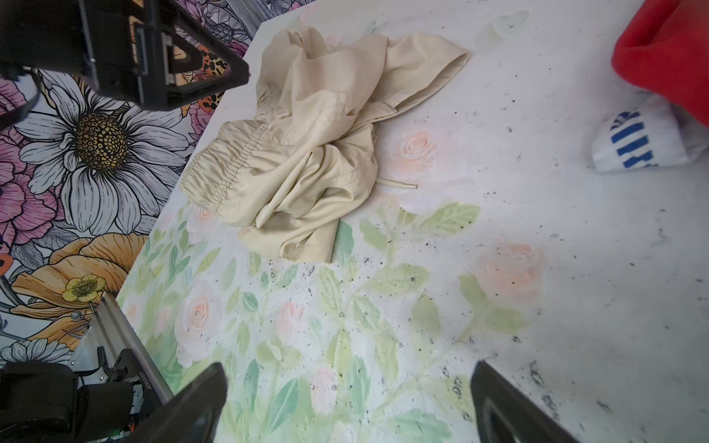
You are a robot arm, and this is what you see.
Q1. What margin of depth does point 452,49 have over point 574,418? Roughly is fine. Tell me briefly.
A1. Seen from the camera, point 452,49 lies further off than point 574,418 by about 5 inches.

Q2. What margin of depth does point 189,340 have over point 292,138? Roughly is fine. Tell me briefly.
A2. Seen from the camera, point 189,340 lies further off than point 292,138 by about 4 inches.

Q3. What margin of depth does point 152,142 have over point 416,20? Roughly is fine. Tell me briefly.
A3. Seen from the camera, point 152,142 lies further off than point 416,20 by about 8 inches.

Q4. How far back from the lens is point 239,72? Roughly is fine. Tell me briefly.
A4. Point 239,72 has a depth from the camera of 8 inches.

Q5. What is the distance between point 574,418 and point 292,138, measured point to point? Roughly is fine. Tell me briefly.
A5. From point 574,418 to point 292,138 it is 12 inches.

